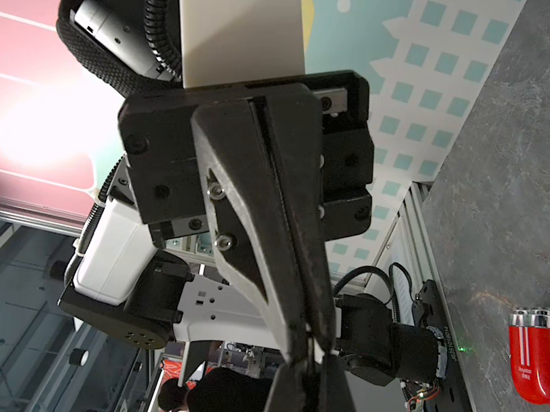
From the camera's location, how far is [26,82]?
27.96 inches

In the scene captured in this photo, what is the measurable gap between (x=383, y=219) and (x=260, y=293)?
707 millimetres

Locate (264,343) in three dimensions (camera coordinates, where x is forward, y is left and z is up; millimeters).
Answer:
(459, 9, -150)

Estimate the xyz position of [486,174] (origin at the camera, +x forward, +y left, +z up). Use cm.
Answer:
(46.8, -27.8, 4.0)

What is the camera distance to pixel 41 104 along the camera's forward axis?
734mm

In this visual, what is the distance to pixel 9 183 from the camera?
0.865m

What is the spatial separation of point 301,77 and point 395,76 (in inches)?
19.88

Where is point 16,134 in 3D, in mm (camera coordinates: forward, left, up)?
(783, 506, 134)

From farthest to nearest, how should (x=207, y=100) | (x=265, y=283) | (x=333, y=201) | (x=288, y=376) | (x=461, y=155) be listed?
(x=461, y=155)
(x=333, y=201)
(x=207, y=100)
(x=265, y=283)
(x=288, y=376)

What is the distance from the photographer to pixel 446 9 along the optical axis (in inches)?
20.82

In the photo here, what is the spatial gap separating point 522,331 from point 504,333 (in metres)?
0.081

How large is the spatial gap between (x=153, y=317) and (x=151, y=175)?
0.325 metres

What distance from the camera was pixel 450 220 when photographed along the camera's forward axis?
54.1 centimetres

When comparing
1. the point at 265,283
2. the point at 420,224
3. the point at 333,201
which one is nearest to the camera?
the point at 265,283

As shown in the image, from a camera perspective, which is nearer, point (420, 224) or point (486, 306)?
point (486, 306)

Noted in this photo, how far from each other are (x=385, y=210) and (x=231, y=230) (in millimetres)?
677

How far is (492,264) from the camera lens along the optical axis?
0.422 meters

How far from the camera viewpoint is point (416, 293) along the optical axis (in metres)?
0.608

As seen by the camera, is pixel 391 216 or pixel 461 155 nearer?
pixel 461 155

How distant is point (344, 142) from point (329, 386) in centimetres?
10.8

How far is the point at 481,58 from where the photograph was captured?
0.562m

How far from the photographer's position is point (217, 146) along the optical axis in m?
0.127

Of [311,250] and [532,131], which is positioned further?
[532,131]
